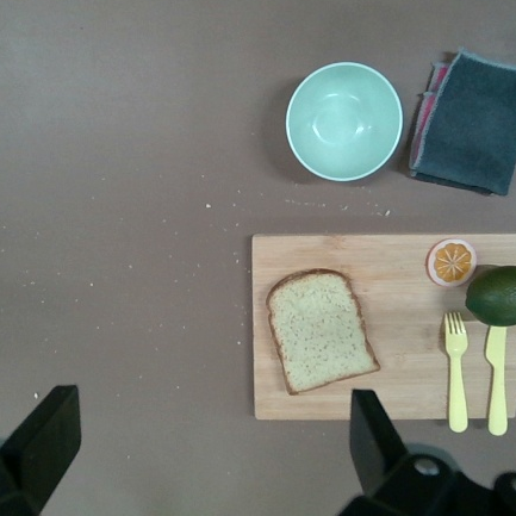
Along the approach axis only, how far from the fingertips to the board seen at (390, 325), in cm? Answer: Estimated 38.2 centimeters.
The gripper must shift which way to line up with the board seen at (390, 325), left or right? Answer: right
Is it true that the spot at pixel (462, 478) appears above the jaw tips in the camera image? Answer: No.
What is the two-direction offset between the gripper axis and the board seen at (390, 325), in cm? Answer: Move the gripper 18.4 centimeters right and 9.9 centimeters down.
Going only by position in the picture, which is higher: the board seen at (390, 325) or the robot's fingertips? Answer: In the picture, the board seen at (390, 325) appears higher than the robot's fingertips.
